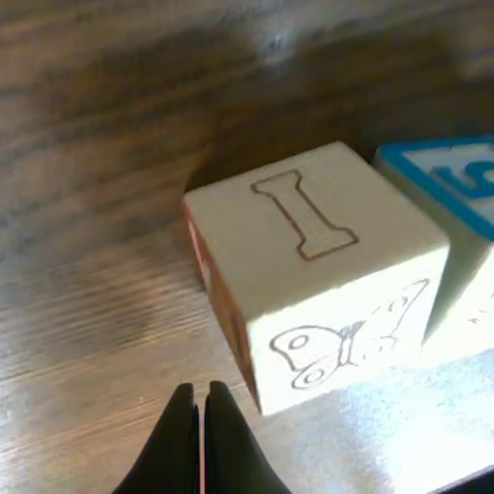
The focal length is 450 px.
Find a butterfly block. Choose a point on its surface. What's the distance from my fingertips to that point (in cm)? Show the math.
Where the fingertips would meet: pixel (201, 405), depth ≈ 9.5 cm
Butterfly block: pixel (321, 253), depth ≈ 6.2 cm
Ahead = object depth - fingertip depth = 6.2 - 9.5 = -3.3 cm
Right of the fingertips ≈ 1.7 cm
Down from the fingertips ≈ -3.3 cm
Distance = √(ahead² + right² + down²) = √((-3.3)² + 1.7² + (-3.3)²) = 5.0 cm
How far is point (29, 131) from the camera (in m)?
0.063
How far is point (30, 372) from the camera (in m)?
0.095
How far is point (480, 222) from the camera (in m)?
0.067
